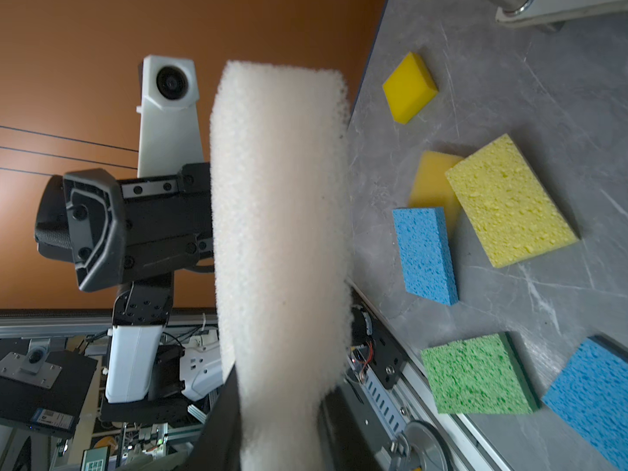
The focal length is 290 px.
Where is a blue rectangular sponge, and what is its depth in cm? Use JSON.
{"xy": [419, 223], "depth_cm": 39.9}
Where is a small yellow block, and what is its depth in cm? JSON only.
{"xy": [431, 194], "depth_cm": 41.3}
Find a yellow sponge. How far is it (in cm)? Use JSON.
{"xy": [521, 226], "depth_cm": 31.1}
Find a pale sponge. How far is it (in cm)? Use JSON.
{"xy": [280, 110], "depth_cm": 5.9}
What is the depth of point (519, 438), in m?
0.310
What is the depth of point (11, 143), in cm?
52.5
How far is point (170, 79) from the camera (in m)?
0.208
